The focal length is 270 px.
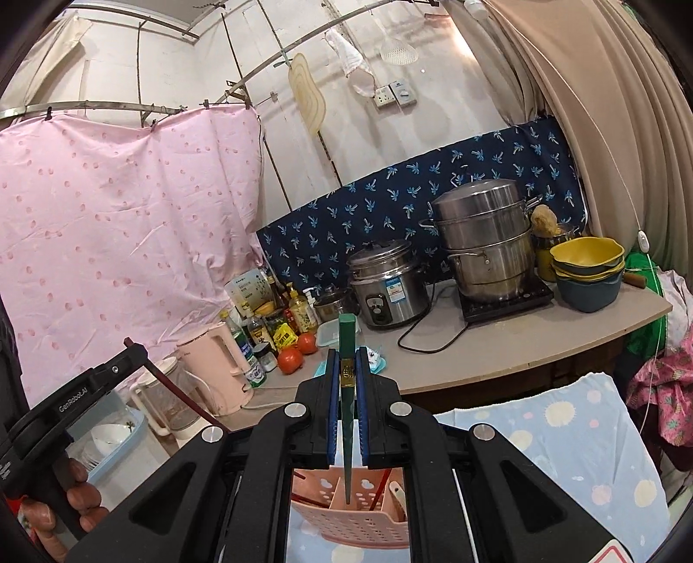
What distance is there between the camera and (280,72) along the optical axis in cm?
99.9

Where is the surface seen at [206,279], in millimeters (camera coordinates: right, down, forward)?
(-567, -48, 966)

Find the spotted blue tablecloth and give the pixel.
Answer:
(575,437)

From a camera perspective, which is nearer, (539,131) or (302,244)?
(539,131)

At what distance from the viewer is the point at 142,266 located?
663 millimetres

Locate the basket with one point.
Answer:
[351, 526]

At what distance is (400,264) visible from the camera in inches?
33.04

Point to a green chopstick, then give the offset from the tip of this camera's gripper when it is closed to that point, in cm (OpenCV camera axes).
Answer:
(347,424), offset (-0.2, 2.7, -1.2)

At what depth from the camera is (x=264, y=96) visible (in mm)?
1071

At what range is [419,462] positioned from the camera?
0.176ft

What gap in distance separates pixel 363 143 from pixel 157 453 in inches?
50.56

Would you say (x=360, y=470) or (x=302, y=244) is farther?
(x=302, y=244)

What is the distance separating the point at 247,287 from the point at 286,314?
0.236 meters

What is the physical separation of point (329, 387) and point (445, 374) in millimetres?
549

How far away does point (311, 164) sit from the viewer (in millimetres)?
1158

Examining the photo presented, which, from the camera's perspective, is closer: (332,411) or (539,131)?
(332,411)

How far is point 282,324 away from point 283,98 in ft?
3.586

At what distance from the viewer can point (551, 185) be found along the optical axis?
72.0 centimetres

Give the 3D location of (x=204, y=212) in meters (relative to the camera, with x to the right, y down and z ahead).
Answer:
(-0.592, -0.321, 0.956)

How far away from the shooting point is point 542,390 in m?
0.587
